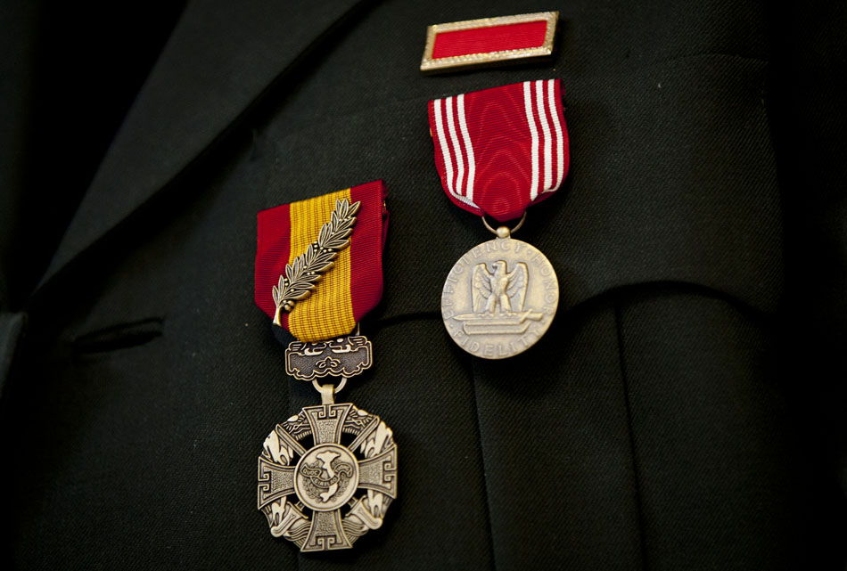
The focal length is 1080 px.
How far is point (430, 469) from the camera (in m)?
0.27
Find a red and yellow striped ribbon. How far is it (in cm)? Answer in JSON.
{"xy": [346, 270], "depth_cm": 28.5}
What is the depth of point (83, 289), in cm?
34.5
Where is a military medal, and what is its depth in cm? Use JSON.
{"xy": [323, 320], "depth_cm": 28.2}
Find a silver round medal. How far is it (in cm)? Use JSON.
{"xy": [327, 476], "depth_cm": 26.9}
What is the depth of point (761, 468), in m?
0.25
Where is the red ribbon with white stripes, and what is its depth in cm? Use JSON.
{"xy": [500, 147], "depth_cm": 28.2}
